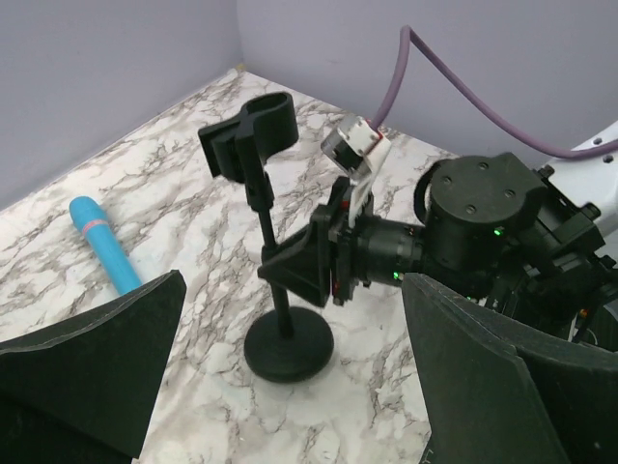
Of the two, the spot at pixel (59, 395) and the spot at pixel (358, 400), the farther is the spot at pixel (358, 400).
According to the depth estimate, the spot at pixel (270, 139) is 31.6 centimetres from the camera.
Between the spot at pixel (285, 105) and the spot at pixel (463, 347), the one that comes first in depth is the spot at pixel (463, 347).
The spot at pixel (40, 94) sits 58.4 centimetres from the camera.
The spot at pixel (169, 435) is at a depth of 41.3 centimetres.
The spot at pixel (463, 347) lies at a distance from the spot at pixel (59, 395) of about 9.0 centimetres.
